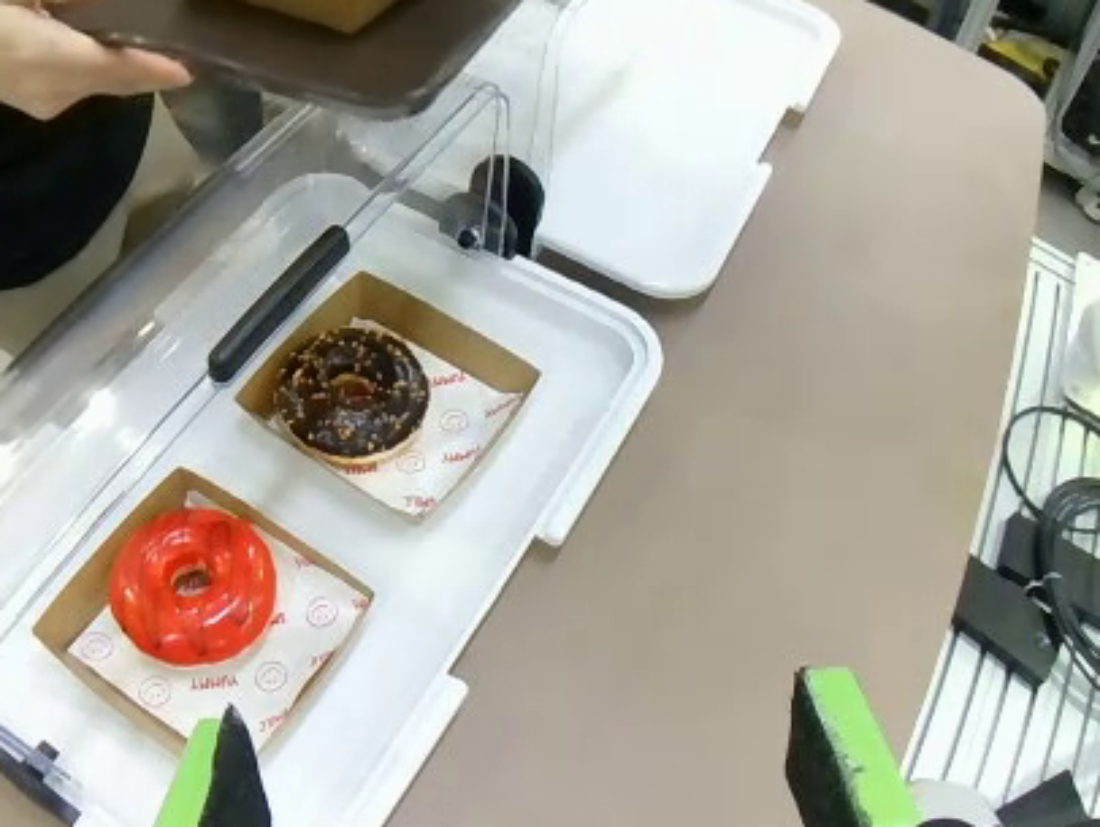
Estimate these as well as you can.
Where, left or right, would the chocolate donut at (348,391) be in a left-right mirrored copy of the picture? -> right
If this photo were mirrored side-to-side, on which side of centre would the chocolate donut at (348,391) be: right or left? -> right
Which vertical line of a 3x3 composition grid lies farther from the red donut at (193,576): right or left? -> right
